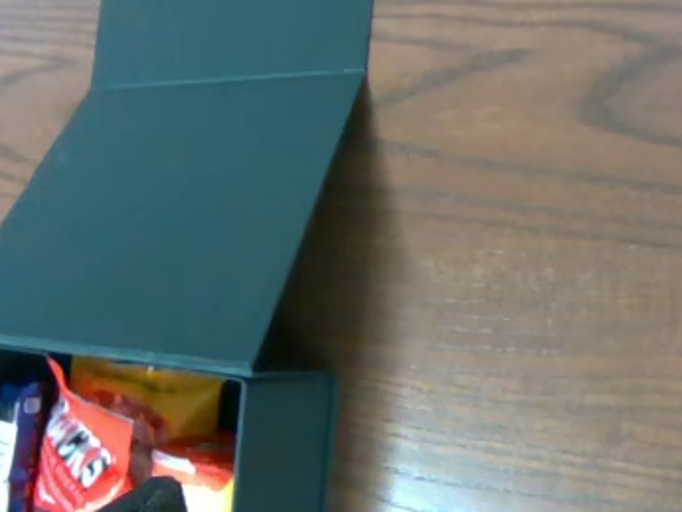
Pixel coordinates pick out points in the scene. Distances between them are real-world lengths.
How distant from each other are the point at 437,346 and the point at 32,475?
23.6 cm

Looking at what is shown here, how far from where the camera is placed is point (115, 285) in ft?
1.100

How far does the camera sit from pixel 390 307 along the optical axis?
33.9 centimetres

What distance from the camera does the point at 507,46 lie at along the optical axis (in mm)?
329

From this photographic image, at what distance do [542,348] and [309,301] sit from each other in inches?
5.16

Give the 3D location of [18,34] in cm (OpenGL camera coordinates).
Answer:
(-22.5, 15.6, -49.8)

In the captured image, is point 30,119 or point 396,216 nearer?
point 396,216

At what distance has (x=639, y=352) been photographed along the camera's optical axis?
279mm

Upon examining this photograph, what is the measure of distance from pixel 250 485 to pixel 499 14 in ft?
0.861

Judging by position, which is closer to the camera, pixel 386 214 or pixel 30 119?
pixel 386 214

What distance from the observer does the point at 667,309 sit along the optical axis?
0.276m

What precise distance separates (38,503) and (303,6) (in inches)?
12.29

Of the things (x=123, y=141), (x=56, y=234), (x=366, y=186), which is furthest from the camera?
(x=123, y=141)

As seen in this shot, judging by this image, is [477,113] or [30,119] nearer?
[477,113]

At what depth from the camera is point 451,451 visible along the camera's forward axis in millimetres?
313

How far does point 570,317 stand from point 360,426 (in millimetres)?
124

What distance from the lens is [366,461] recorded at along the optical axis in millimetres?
333

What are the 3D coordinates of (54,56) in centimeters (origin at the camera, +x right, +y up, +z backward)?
(-19.4, 13.6, -47.8)

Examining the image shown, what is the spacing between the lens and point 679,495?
0.263m

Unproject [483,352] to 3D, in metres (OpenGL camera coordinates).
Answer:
(0.071, -0.048, -0.313)

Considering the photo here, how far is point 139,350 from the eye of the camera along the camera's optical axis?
30.4 centimetres

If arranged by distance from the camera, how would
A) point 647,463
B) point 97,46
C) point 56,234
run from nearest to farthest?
point 647,463
point 56,234
point 97,46

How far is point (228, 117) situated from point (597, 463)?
10.72 inches
